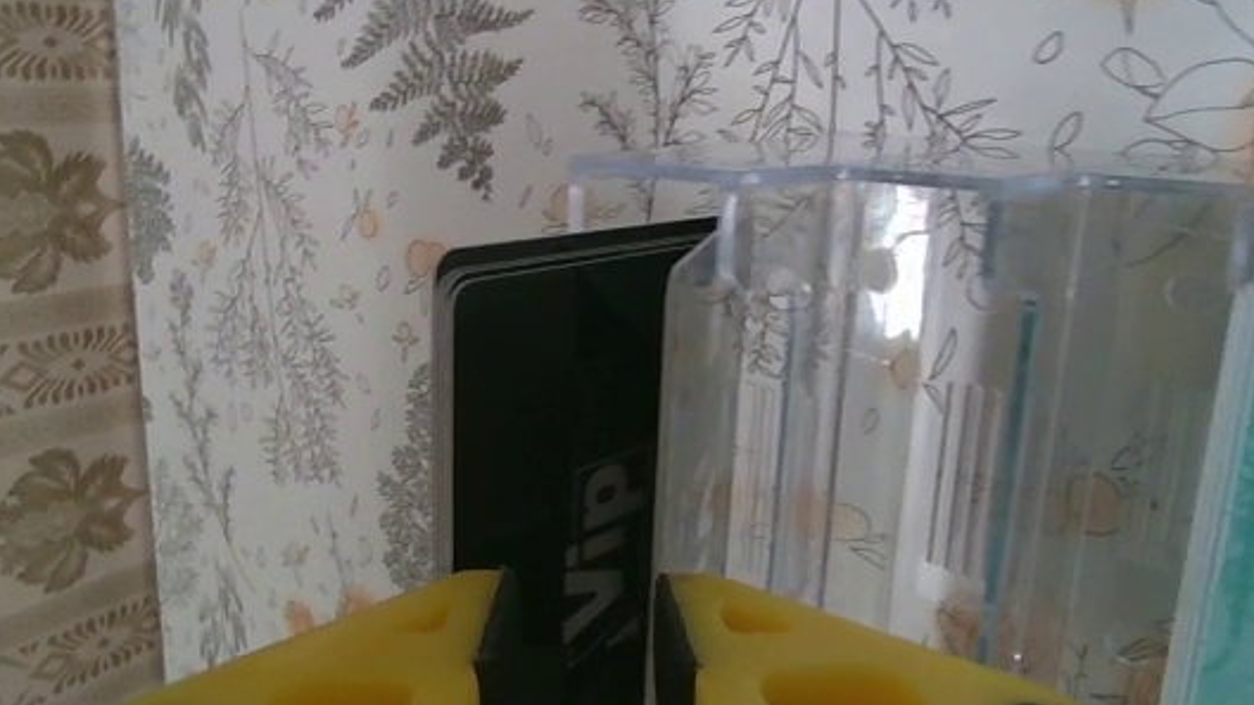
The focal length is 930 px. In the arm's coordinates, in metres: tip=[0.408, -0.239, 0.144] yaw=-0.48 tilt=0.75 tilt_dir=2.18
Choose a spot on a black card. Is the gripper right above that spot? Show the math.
Black card: pixel (561, 395)
Going straight down, the gripper lands at: (967, 376)
Gap right in the image ≈ -0.018 m
Gap up in the image ≈ 0.015 m, after correcting for the viewing angle (in raw pixels, the point is below the landing spot)
Image right, in the arm's axes = (cos(yaw), sin(yaw)) = (cos(-0.48), sin(-0.48)) = (0.887, -0.462)
Image up, in the arm's axes = (-sin(yaw), cos(yaw)) = (0.462, 0.887)
Move = gap right · image right + gap up · image up = -0.018 · (0.887, -0.462) + 0.015 · (0.462, 0.887) = (-0.009, 0.022) m
Goal = tip + move = (0.408, -0.239) + (-0.009, 0.022) = (0.399, -0.217) m
Length of the move = √((-0.009)² + 0.022²) = 0.024 m
Lined up (within 0.02 m)? 0.024 ≥ 0.02, so no
